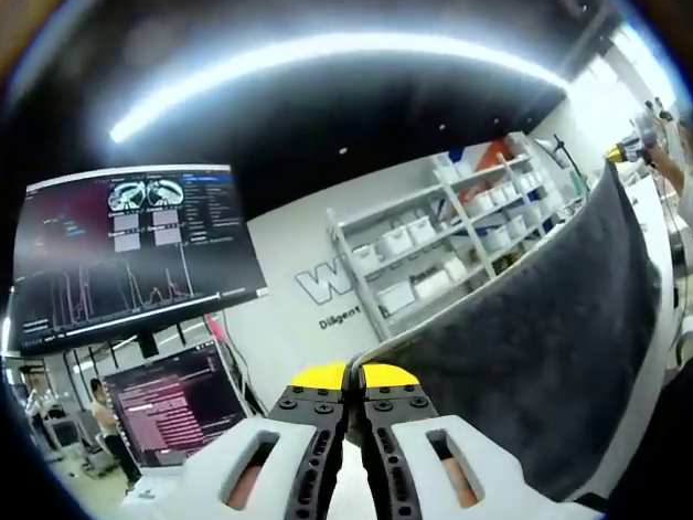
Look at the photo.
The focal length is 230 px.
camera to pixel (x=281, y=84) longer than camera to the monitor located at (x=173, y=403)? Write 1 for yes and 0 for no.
1
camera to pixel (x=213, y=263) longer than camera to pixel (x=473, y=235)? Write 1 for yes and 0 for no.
0
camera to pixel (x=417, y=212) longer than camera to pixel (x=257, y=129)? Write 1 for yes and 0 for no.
1
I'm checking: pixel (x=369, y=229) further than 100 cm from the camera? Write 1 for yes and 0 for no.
1
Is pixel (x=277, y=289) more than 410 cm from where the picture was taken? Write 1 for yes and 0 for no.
0
